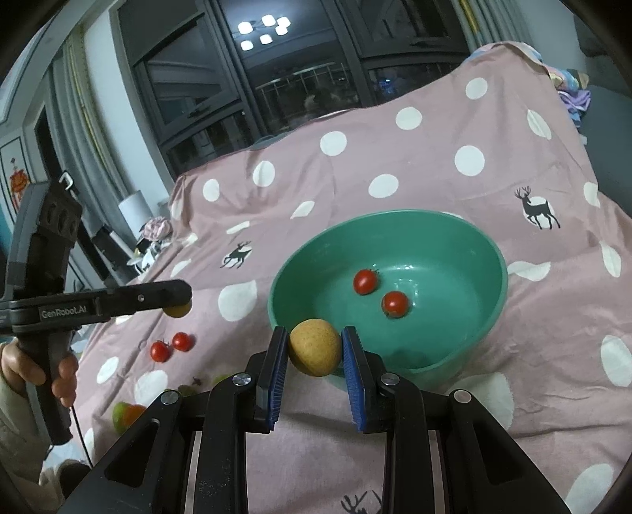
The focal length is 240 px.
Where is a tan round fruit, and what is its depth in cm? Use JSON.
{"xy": [315, 350], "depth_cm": 10.5}
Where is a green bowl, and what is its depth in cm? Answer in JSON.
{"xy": [450, 272], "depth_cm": 24.0}
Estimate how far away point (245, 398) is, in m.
0.072
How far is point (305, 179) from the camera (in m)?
0.586
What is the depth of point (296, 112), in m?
1.100
